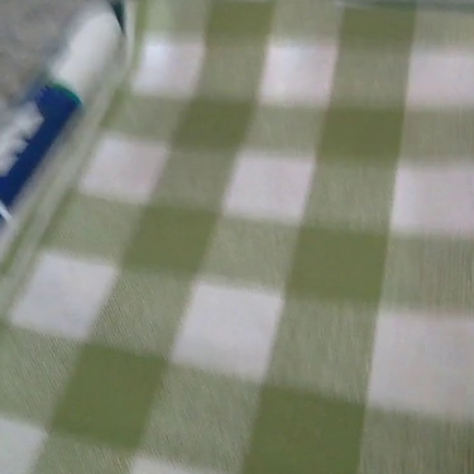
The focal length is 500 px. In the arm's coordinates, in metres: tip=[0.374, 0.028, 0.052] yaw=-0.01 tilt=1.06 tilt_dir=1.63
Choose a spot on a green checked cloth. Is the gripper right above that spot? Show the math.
Green checked cloth: pixel (325, 250)
Spot straight below the gripper: (253, 443)
Error right in the picture ≈ 0.021 m
Error up in the picture ≈ 0.050 m
Picture right, in the arm's axes = (cos(yaw), sin(yaw)) = (cos(-0.01), sin(-0.01)) = (1.000, -0.010)
Picture up, in the arm's axes = (-sin(yaw), cos(yaw)) = (0.010, 1.000)
Move = error right · picture right + error up · picture up = 0.021 · (1.000, -0.010) + 0.050 · (0.010, 1.000) = (0.022, 0.050) m
Target = tip + move = (0.374, 0.028) + (0.022, 0.050) = (0.396, 0.078) m
Length of the move = √(0.022² + 0.050²) = 0.055 m
Lined up (within 0.02 m)? 0.055 ≥ 0.02, so no
